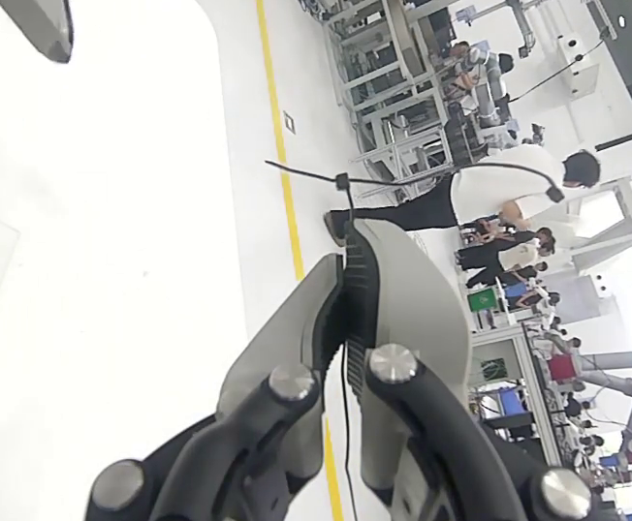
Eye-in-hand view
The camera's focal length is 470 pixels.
Now determine: the spot at pixel <596, 296> or the spot at pixel <377, 44>, which is farther from the camera?
=> spot at pixel <596, 296>
how far is the spot at pixel <301, 36> from the spot at pixel <286, 145> in real life
Use meters. Digits only.
=> 1.38
Camera distance of the spot at pixel <301, 36>, in meters? Digits only.
=> 3.64
From the camera's point of view, which is nearer: the spot at pixel <365, 184> or the spot at pixel <256, 185>?
=> spot at pixel <256, 185>
Which lies at a shorter distance from the camera: the spot at pixel <105, 125> or the spot at pixel <286, 145>?
=> spot at pixel <105, 125>
How long would a straight line from the spot at pixel <256, 185> to the spot at pixel <377, 44> be, in meters? Digits only.
=> 2.95
Between the spot at pixel <365, 184> and the spot at pixel <596, 296>, how far is it, in meters? Digits only.
=> 4.45
